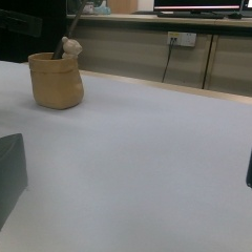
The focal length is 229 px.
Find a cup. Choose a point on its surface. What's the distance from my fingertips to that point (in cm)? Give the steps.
Where the fingertips would meet: pixel (133, 139), depth ~ 11.2 cm
Cup: pixel (55, 81), depth ~ 34.6 cm
Forward = object depth - fingertip depth = 34.6 - 11.2 = 23.4 cm
Right of the fingertips ~ -10.0 cm
Down from the fingertips ~ -7.4 cm
Straight-line distance = sqrt(forward**2 + right**2 + down**2) = sqrt(23.4**2 + (-10.0)**2 + (-7.4)**2) = 26.5 cm
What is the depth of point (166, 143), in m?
0.278
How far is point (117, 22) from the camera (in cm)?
153.6
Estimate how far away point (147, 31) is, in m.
1.473
